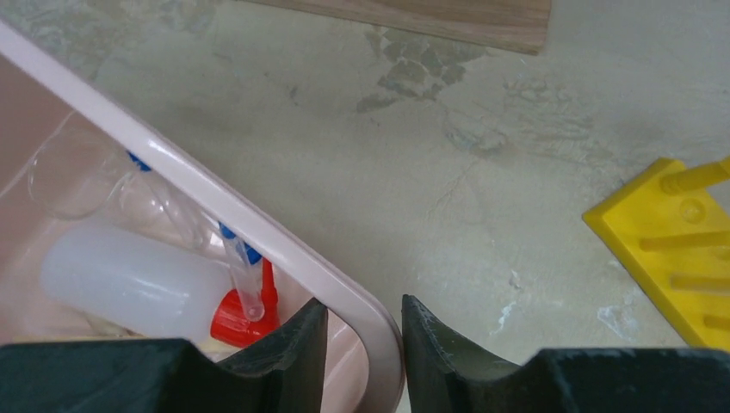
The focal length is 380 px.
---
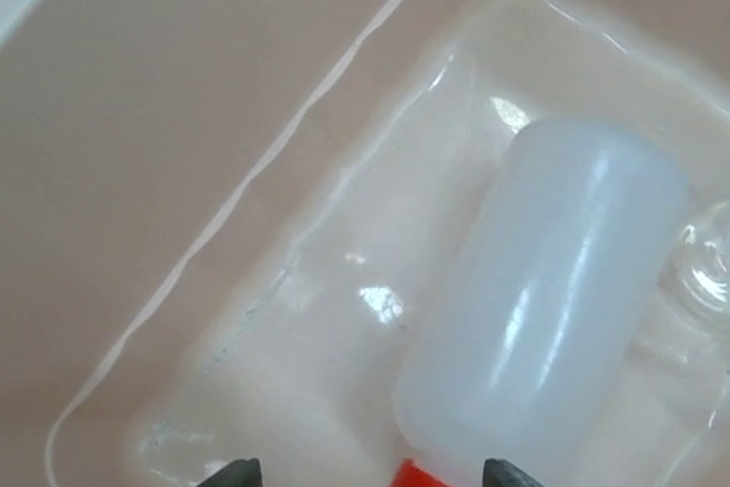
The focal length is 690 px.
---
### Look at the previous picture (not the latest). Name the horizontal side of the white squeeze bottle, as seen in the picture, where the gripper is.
right

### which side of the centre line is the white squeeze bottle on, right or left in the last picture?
right

